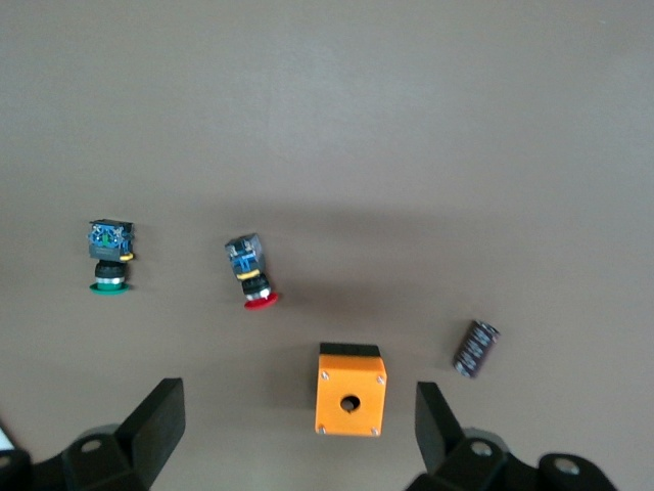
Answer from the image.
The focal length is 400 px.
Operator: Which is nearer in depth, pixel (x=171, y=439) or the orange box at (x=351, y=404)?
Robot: Pixel (x=171, y=439).
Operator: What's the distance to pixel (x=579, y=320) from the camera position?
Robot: 47.1 centimeters.
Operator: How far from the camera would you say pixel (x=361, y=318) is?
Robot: 46.8 centimeters.
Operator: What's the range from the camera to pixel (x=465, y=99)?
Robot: 40.8 centimeters.
